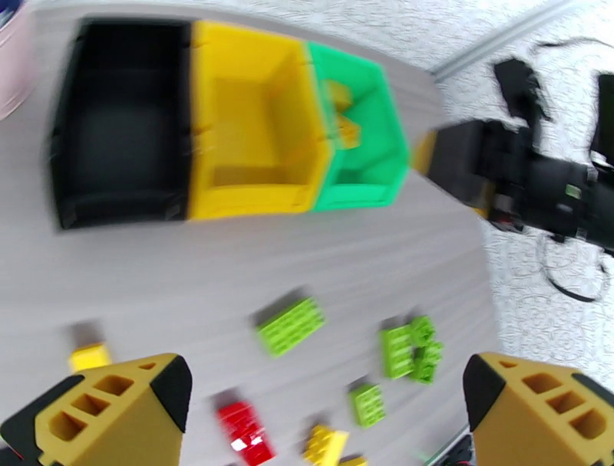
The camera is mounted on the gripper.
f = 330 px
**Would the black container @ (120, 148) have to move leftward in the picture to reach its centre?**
no

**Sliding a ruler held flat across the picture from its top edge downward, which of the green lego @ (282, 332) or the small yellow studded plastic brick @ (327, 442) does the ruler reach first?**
the green lego

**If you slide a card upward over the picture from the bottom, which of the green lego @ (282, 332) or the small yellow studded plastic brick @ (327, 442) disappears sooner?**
the small yellow studded plastic brick

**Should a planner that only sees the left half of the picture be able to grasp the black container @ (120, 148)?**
yes

